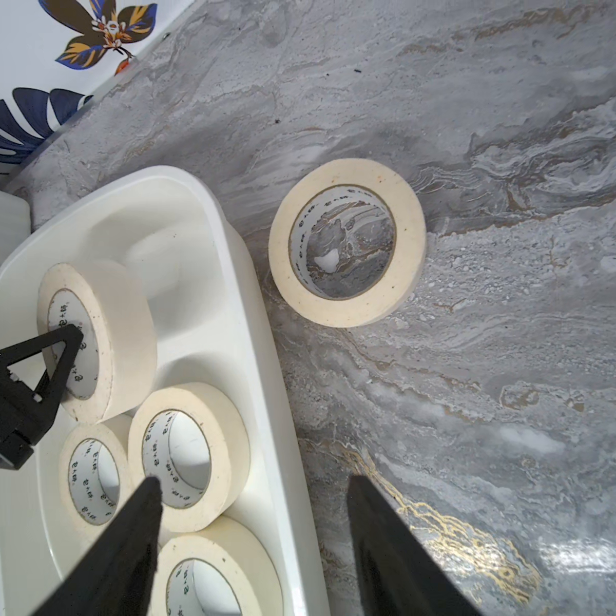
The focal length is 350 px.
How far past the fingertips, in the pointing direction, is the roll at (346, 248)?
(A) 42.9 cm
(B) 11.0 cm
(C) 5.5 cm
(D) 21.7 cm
(D)

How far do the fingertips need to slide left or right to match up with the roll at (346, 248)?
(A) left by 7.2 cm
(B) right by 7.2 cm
(B)

